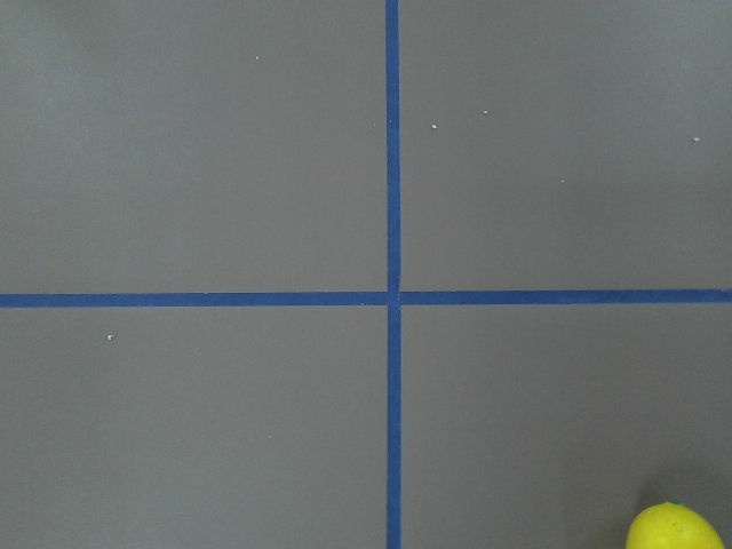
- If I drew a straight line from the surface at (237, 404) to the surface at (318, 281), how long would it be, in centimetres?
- ~11 centimetres
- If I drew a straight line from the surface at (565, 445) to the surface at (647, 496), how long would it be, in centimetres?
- ~7 centimetres
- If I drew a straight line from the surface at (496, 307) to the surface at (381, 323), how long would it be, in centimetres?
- ~8 centimetres
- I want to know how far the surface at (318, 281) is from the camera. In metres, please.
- ~0.39 metres
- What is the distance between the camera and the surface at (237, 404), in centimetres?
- ~39 centimetres
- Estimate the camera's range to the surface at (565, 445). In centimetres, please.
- ~37 centimetres
